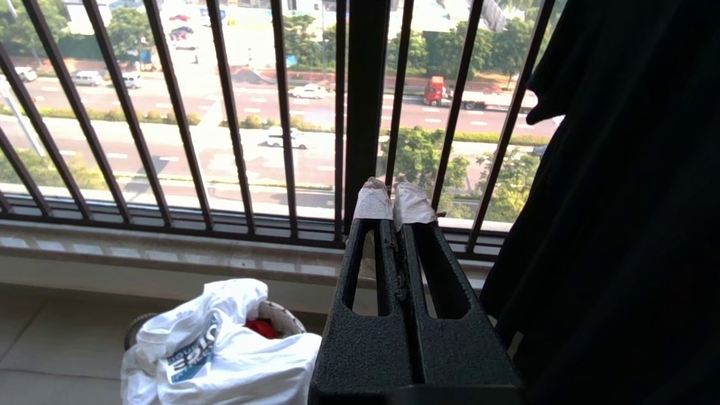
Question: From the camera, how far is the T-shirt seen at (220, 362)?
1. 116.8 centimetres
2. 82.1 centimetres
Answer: 2

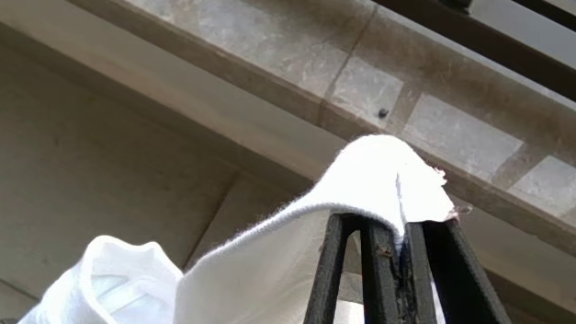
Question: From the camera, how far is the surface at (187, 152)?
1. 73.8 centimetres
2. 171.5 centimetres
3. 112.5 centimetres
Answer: 1

